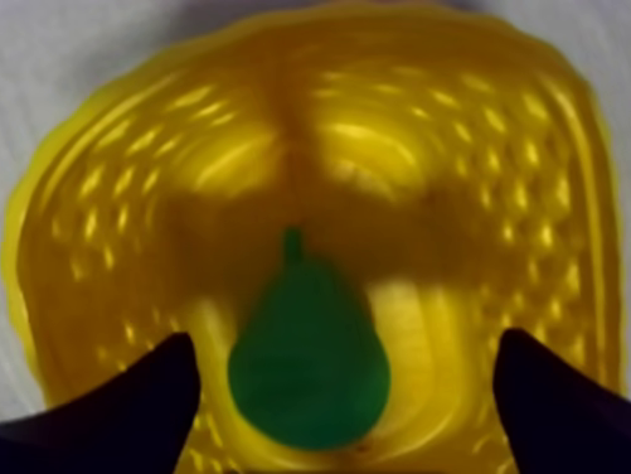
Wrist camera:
how far away is the point at (542, 203) from the camera in this shot
No need to be exact.
Answer:
164 millimeters.
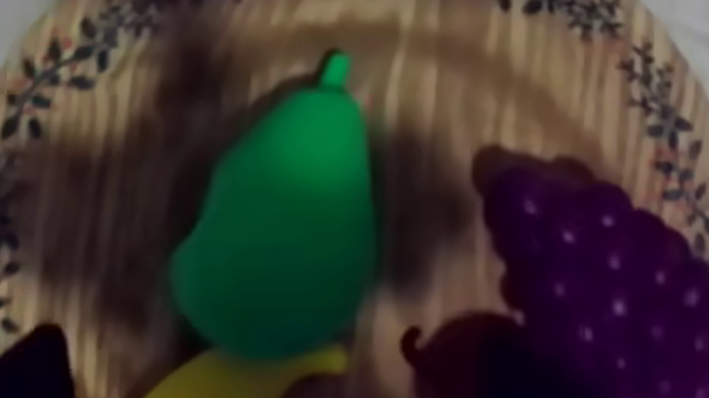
how far away is the point at (583, 234) from the camera in this shot
No need to be exact.
Answer:
193 millimeters.
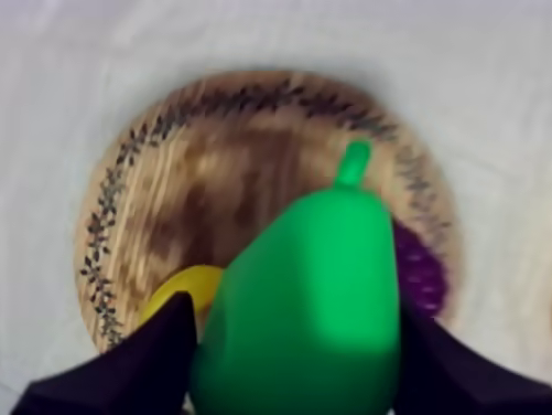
how far away is the board @ (143, 211) from the camera in this shot
No need to be exact.
Answer:
328 millimeters.
